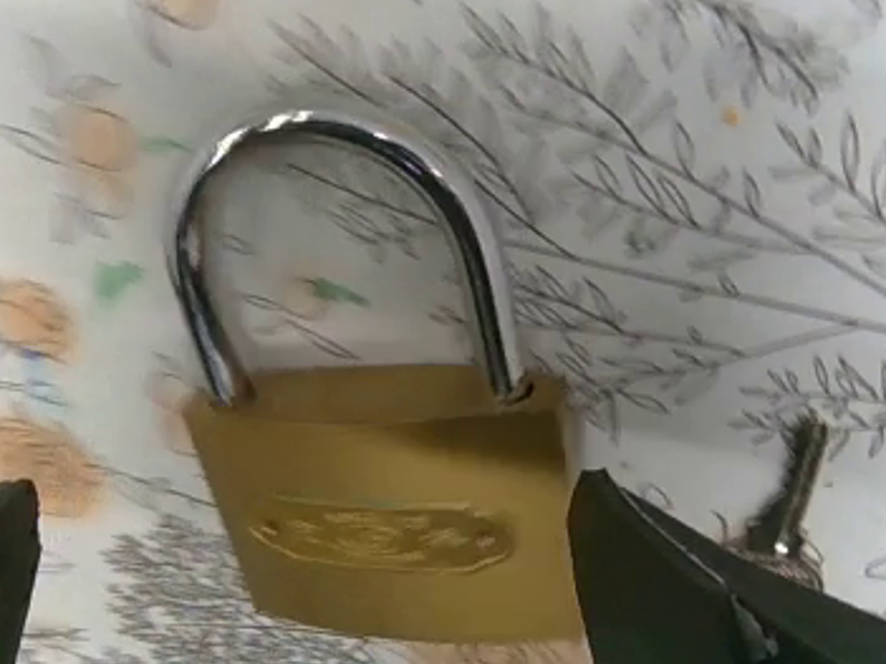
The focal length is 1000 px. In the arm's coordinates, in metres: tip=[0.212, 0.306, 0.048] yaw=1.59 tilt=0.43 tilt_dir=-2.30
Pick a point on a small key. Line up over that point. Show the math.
Small key: pixel (776, 536)
Where the gripper would land: (336, 445)
Gap right in the picture ≈ 0.072 m
Gap up in the picture ≈ -0.016 m
Picture right, in the arm's axes = (cos(yaw), sin(yaw)) = (cos(1.59), sin(1.59)) = (-0.019, 1.000)
Picture up, in the arm's axes = (-sin(yaw), cos(yaw)) = (-1.000, -0.019)
Move = gap right × picture right + gap up × picture up = 0.072 × (-0.019, 1.000) + (-0.016) × (-1.000, -0.019) = (0.015, 0.072) m
New position = tip + move = (0.212, 0.306) + (0.015, 0.072) = (0.227, 0.378) m
Distance to move = √(0.015² + 0.072²) = 0.074 m
Lined up before the move (within 0.02 m)? 0.074 ≥ 0.02, so no
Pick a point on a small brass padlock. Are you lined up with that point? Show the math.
Small brass padlock: pixel (395, 498)
Where the gripper would land: (336, 445)
Gap right in the picture ≈ 0.011 m
Gap up in the picture ≈ -0.008 m
Picture right, in the arm's axes = (cos(yaw), sin(yaw)) = (cos(1.59), sin(1.59)) = (-0.019, 1.000)
Picture up, in the arm's axes = (-sin(yaw), cos(yaw)) = (-1.000, -0.019)
Move = gap right × picture right + gap up × picture up = 0.011 × (-0.019, 1.000) + (-0.008) × (-1.000, -0.019) = (0.008, 0.011) m
New position = tip + move = (0.212, 0.306) + (0.008, 0.011) = (0.220, 0.317) m
Distance to move = √(0.008² + 0.011²) = 0.014 m
Lined up (within 0.02 m)? 0.014 < 0.02, so yes
